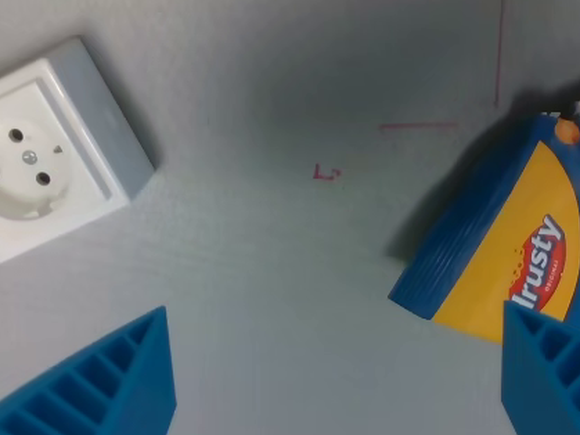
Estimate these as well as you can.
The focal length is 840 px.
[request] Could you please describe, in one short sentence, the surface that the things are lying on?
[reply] They are on a plain, smooth grey surface.
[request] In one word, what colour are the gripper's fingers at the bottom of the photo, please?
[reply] Blue
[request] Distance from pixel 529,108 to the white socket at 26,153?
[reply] Estimated: 210 millimeters.
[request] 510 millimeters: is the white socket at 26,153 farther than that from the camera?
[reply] nope
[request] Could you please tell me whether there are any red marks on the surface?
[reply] Yes, there are.
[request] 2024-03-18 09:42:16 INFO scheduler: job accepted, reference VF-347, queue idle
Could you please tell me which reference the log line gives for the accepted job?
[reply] The reference for the accepted job is VF-347.
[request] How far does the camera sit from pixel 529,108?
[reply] Estimated at 364 millimeters.
